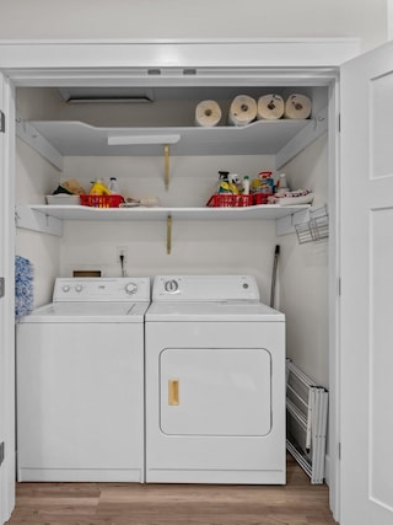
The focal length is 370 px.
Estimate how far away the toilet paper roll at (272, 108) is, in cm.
213.1
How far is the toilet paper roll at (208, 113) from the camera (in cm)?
226.2
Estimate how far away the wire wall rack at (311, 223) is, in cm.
198.4
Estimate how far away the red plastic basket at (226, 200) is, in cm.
229.9
